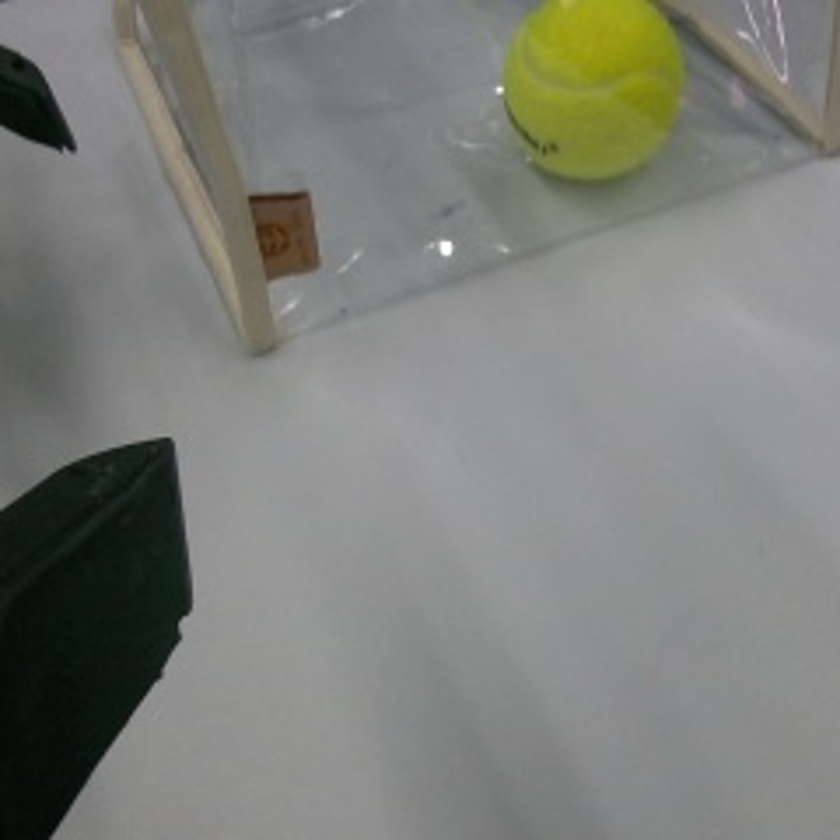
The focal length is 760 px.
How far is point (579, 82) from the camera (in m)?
0.26
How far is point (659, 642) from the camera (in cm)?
20.3
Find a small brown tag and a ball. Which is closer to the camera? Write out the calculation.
Small brown tag: at (281, 236), depth ≈ 22.7 cm
Ball: at (596, 85), depth ≈ 25.4 cm
Depths: 22.7 < 25.4
Closer: small brown tag
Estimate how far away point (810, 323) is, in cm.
26.3
